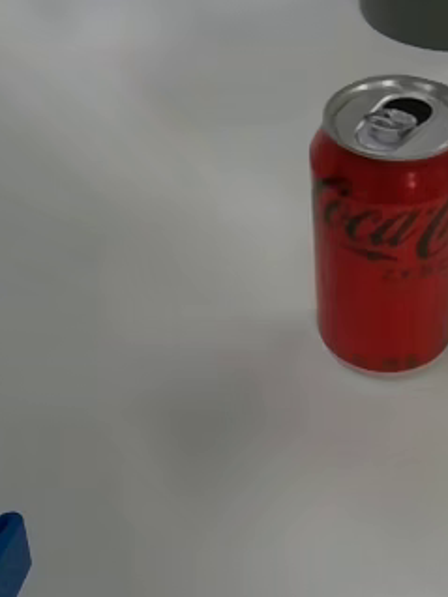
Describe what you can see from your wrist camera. A red Coca-Cola can with dark lettering stands on a plain, pale surface, partly cut off by the right side of the view. The rounded base of a dark grey object shows in the top right corner. A bit of something blue pokes in at the bottom left.
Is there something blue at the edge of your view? Yes, at the bottom left.
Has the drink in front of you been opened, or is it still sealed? It has been opened.
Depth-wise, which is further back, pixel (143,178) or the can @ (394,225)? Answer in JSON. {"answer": "pixel (143,178)"}
